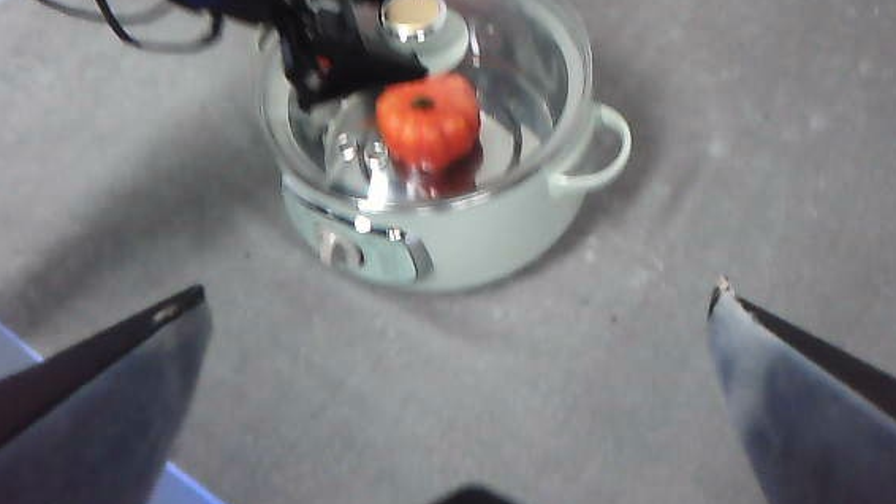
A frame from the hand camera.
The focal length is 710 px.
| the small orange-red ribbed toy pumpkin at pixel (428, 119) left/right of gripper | left |
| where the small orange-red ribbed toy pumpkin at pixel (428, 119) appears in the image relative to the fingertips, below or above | above |
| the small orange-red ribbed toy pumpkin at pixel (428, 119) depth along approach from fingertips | 15.1 in |
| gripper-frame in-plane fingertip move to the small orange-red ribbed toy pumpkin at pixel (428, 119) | 0.9 in to the left, 3.3 in down |
